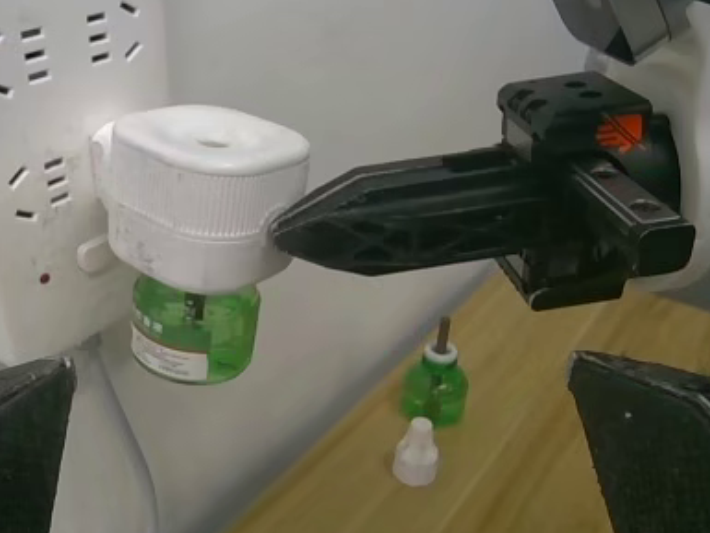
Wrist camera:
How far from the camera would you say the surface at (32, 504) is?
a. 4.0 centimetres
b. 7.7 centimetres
b. 7.7 centimetres

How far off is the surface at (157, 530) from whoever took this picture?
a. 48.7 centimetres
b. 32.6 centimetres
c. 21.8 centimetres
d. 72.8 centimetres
b. 32.6 centimetres

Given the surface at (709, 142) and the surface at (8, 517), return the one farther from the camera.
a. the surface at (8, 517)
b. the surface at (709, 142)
b. the surface at (709, 142)

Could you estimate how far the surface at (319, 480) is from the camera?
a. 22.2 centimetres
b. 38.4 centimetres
b. 38.4 centimetres

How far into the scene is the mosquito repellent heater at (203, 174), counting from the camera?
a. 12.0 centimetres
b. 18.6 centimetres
b. 18.6 centimetres

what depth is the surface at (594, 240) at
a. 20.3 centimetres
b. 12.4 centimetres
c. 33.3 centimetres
a. 20.3 centimetres

